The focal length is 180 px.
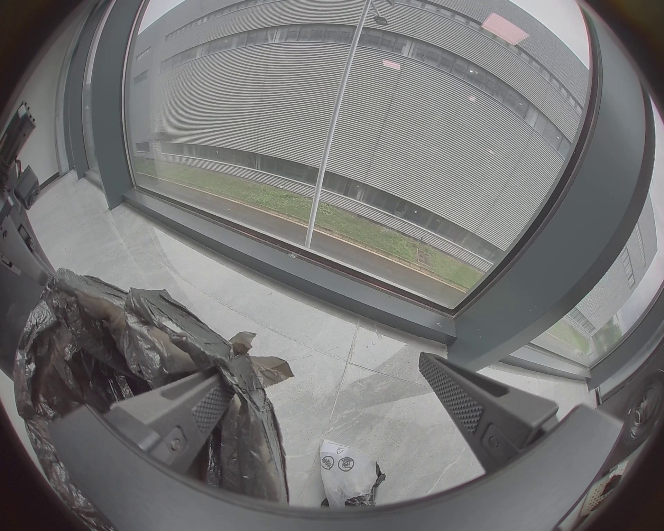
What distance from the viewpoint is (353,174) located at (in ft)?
1.05

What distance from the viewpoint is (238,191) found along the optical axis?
41.2cm

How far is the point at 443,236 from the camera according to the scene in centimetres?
33.8

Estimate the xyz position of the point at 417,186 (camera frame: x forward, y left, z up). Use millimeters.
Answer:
(297, -161, 150)

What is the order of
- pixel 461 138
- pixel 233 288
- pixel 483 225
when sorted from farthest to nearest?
pixel 233 288 > pixel 483 225 > pixel 461 138

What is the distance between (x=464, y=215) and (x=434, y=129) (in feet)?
0.56

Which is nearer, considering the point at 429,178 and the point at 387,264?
the point at 429,178

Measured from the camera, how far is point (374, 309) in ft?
1.29

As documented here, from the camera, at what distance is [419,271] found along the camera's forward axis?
1.332 feet

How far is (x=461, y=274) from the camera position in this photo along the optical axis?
374 mm

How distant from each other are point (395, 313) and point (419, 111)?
400mm

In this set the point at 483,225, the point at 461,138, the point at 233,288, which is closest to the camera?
the point at 461,138

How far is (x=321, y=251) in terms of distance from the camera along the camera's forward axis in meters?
0.46

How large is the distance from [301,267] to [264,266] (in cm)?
9.2

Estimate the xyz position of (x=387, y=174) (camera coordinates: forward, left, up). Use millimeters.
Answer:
(301, -103, 172)

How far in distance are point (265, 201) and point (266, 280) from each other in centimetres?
19.8

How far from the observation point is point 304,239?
0.45m

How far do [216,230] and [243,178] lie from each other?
6.69 inches

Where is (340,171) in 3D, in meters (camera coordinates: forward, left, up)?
(0.323, -0.016, 0.186)

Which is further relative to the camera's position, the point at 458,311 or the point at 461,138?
the point at 458,311

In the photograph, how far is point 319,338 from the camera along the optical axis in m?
0.36

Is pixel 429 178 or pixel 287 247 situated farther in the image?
pixel 287 247

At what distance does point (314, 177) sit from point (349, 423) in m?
0.48
